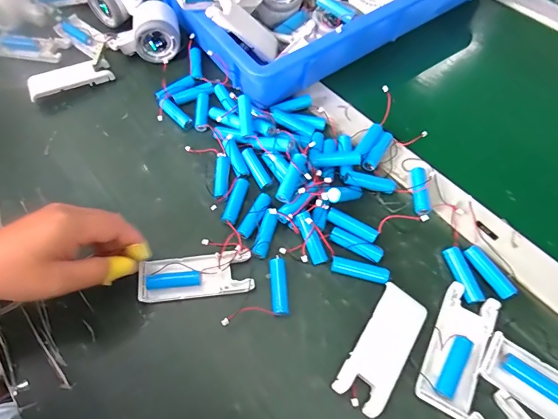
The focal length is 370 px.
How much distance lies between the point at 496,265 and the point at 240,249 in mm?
234

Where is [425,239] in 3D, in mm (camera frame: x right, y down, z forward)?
(140, 29, 384)

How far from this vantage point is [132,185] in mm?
397

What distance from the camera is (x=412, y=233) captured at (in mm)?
386

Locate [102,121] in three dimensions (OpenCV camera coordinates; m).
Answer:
(-0.216, -0.108, 0.431)

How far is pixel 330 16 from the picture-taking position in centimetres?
44.4

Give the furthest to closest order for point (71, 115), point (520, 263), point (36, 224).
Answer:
point (71, 115) → point (520, 263) → point (36, 224)

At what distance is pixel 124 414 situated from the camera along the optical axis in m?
0.296

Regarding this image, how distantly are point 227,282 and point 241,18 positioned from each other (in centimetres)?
29.9

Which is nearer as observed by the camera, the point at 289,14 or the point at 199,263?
the point at 199,263

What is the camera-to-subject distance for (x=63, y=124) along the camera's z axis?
43.0cm

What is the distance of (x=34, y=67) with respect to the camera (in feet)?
1.516

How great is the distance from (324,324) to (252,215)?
12.0cm

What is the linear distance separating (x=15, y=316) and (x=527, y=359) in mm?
445

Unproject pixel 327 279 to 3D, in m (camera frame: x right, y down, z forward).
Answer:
(0.044, 0.065, 0.360)

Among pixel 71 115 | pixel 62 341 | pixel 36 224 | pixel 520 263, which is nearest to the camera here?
pixel 36 224

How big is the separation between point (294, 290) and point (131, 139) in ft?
0.838

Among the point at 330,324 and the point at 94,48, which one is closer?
the point at 330,324

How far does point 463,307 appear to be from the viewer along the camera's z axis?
1.137 feet

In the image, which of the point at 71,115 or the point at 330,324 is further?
the point at 71,115

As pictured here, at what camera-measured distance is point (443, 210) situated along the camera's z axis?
0.396 m

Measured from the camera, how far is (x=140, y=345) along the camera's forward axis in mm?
322

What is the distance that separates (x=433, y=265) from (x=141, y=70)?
0.415m
